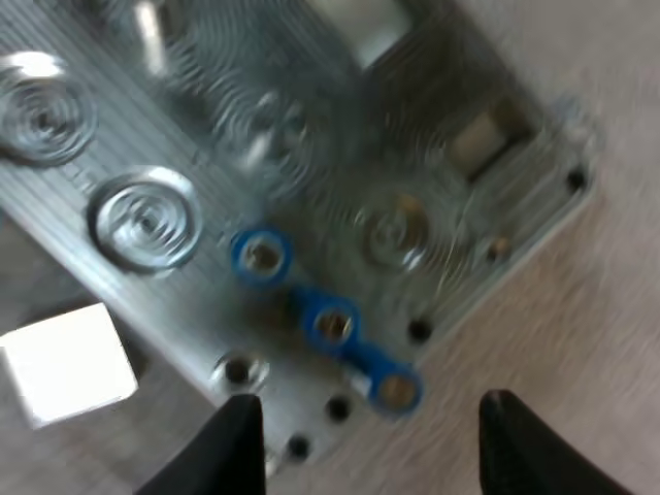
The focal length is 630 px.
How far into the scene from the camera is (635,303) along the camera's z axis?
335 millimetres

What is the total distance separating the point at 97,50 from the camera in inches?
8.57

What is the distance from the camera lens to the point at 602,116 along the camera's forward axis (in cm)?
32.7

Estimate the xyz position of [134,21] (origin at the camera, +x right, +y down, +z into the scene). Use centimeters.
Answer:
(-7.0, -8.2, 21.9)

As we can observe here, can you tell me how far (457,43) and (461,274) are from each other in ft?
0.298

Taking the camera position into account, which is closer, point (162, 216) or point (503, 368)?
point (162, 216)

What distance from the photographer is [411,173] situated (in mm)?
245

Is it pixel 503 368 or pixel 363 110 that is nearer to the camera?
pixel 363 110

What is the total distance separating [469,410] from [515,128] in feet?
0.468

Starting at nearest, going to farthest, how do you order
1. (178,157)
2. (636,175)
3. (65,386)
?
1. (178,157)
2. (65,386)
3. (636,175)

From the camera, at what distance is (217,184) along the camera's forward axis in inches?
9.02

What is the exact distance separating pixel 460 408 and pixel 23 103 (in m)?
0.234

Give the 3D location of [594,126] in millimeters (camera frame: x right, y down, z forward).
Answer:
(132, -68, 326)

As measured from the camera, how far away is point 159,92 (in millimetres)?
223

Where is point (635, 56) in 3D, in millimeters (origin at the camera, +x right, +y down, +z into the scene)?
(156, -106, 331)

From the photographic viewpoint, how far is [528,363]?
0.323m

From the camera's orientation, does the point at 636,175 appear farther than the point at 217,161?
Yes

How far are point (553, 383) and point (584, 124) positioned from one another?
0.133 metres

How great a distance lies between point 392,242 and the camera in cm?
24.5

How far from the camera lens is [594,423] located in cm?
33.2

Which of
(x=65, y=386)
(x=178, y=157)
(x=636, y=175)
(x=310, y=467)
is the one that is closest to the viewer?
(x=178, y=157)

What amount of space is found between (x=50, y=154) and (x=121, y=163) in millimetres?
24

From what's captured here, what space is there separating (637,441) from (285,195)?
0.788 ft
